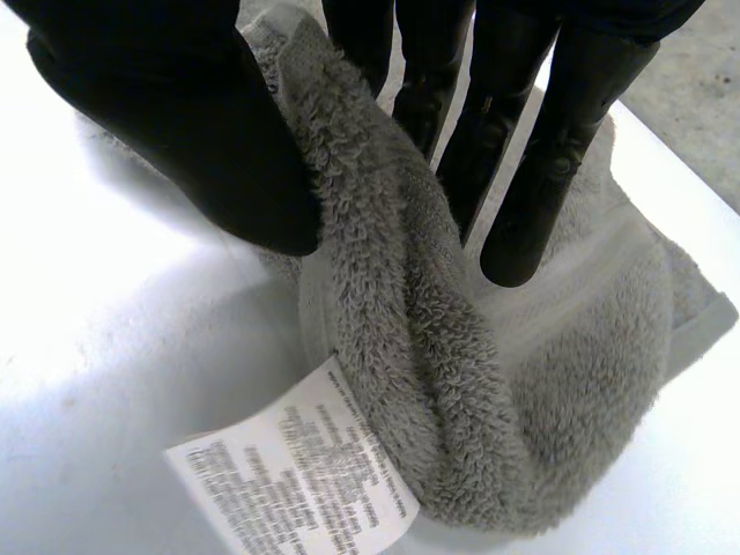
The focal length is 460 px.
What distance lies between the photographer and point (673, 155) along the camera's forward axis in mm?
501

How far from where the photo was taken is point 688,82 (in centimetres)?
48.7

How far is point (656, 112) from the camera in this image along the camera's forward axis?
51.4cm

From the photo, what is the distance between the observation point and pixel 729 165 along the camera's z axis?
0.478m

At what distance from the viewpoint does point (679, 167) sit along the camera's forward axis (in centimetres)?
49.1

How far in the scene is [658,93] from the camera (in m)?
0.508

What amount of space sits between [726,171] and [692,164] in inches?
1.28

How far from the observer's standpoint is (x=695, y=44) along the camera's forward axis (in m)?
0.475

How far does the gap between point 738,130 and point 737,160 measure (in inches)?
1.20

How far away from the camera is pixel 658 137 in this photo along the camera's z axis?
1.693 feet

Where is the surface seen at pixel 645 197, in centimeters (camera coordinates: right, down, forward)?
(26.8, -7.4, 43.3)

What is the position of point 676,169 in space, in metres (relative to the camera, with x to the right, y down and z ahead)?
(0.336, -0.113, 0.487)

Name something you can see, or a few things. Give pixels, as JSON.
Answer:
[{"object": "white care label", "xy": [296, 481]}]
